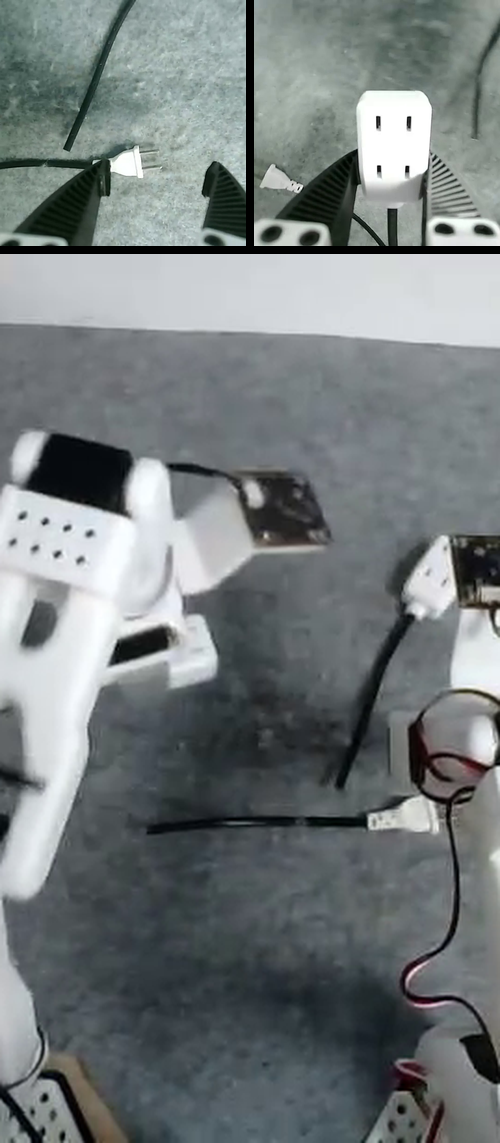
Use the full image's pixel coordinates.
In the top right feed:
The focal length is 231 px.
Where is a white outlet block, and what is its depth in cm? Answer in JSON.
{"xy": [394, 145], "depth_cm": 10.3}
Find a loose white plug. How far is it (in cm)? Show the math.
Position in the image: (279, 181)
Edges: (264, 174), (293, 192)
Size in the image = sqrt((293 - 264)^2 + (192 - 174)^2) = 34 px
Physical size ≈ 3.4 cm
Distance = focal length * physical size / size in the image = 231 * 3.4 / 34 = 23.1 cm
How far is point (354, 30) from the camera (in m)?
0.178
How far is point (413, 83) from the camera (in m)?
0.190
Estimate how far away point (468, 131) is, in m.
0.207
